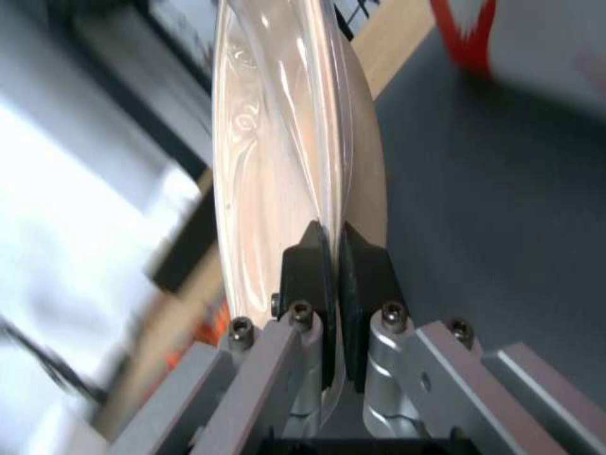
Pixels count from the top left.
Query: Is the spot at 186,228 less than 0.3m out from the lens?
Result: No
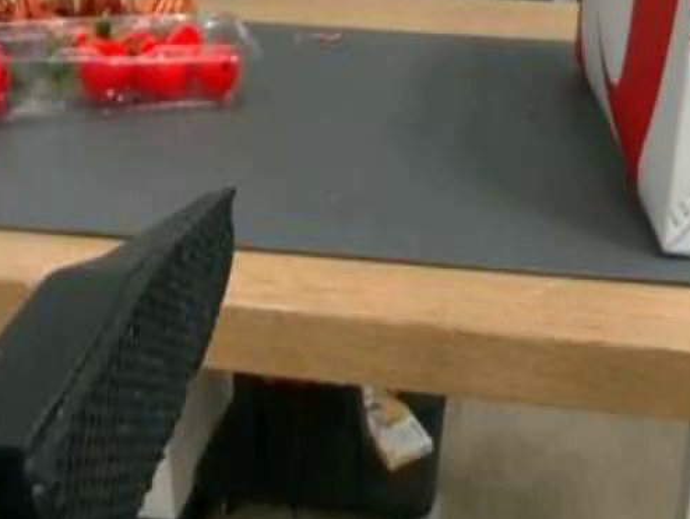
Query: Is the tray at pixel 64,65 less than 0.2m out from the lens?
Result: No
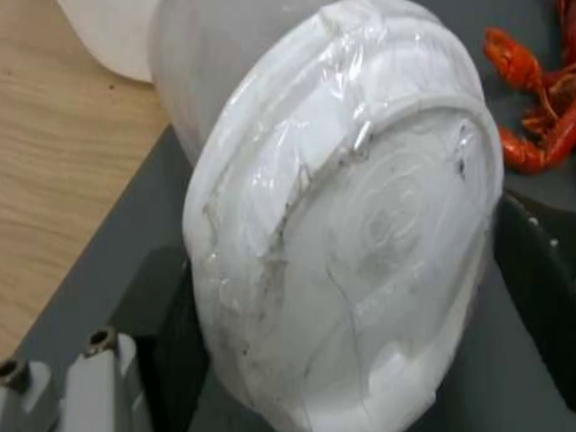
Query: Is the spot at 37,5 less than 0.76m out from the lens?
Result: Yes
